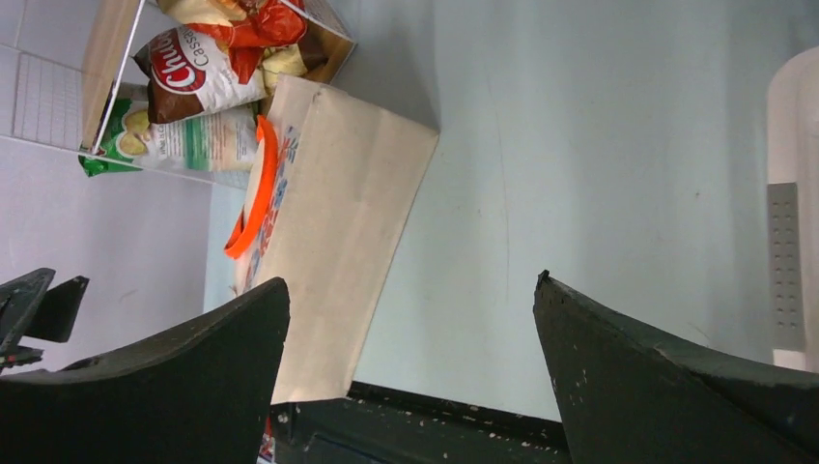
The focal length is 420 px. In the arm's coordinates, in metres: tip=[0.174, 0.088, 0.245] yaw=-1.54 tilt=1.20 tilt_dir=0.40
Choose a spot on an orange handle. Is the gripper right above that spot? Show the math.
Orange handle: at (245, 231)
Spot straight below the gripper: (617, 295)
Gap right in the picture ≈ -0.403 m
Gap up in the picture ≈ 0.083 m
Picture right, in the arm's axes = (cos(yaw), sin(yaw)) = (cos(-1.54), sin(-1.54)) = (0.031, -1.000)
Picture up, in the arm's axes = (-sin(yaw), cos(yaw)) = (1.000, 0.031)
Move = gap right × picture right + gap up × picture up = -0.403 × (0.031, -1.000) + 0.083 × (1.000, 0.031) = (0.071, 0.406) m
Target = tip + move = (0.174, 0.088) + (0.071, 0.406) = (0.245, 0.494) m
Distance to move = √(0.071² + 0.406²) = 0.412 m
Lined up (within 0.02 m)? 0.412 ≥ 0.02, so no
